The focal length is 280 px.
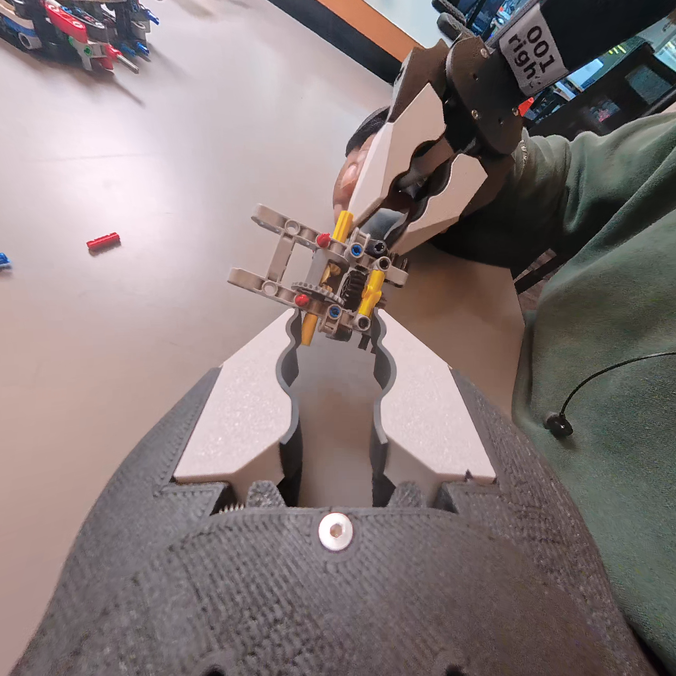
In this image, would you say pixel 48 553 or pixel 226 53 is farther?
pixel 226 53

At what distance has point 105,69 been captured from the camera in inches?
8.62

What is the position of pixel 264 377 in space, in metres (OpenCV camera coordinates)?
(-0.023, 0.012, 0.090)

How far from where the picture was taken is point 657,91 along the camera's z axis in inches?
30.97

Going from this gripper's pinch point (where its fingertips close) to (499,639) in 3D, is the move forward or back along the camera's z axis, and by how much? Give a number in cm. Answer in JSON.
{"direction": "back", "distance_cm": 11.3}

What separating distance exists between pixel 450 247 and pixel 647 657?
11.98 inches

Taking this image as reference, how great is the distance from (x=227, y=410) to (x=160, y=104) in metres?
0.278

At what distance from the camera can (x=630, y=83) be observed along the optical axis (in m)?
0.831

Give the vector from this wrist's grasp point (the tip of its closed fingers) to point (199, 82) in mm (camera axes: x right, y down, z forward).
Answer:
(-129, -224, 112)

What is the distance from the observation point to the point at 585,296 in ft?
0.776

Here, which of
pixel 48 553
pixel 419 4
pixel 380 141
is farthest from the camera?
pixel 419 4

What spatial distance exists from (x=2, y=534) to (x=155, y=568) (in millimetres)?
99

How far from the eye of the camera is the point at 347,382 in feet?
0.587

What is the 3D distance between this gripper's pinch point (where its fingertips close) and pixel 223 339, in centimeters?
6.6

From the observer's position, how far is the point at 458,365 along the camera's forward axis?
9.09 inches

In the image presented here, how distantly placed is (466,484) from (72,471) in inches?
5.44

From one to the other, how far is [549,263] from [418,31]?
558mm

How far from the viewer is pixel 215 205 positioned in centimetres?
20.1

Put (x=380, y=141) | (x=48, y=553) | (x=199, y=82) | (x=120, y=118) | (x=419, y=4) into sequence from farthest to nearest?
1. (x=419, y=4)
2. (x=199, y=82)
3. (x=120, y=118)
4. (x=380, y=141)
5. (x=48, y=553)

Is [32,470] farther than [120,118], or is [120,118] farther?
[120,118]

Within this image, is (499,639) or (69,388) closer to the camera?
(499,639)

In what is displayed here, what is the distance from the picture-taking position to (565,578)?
4.8cm

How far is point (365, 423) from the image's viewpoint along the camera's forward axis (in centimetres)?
17.0

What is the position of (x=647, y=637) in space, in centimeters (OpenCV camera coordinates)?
(14.6, 14.1, 13.4)

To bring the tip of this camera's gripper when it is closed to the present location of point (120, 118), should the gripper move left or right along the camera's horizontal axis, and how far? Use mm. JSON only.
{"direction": "left", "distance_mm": 155}

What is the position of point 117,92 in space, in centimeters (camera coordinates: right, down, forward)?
(-16.6, -18.4, 21.3)
